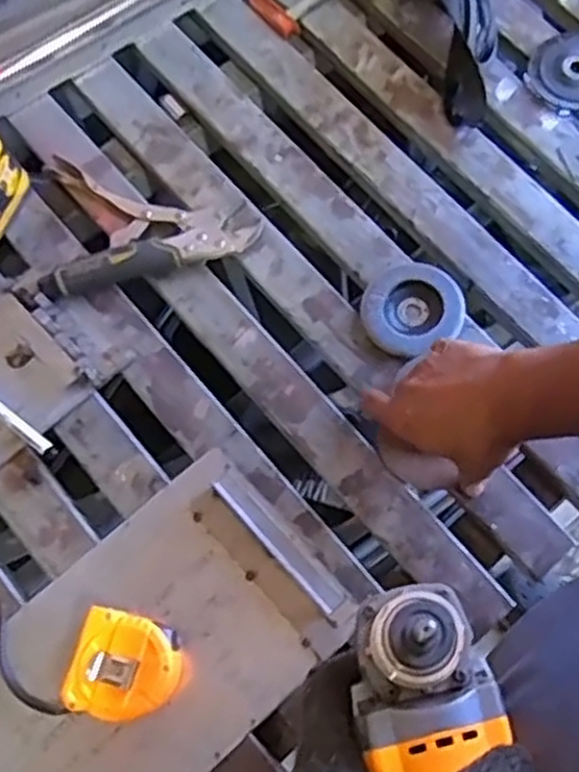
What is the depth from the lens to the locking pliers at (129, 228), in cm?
72.9
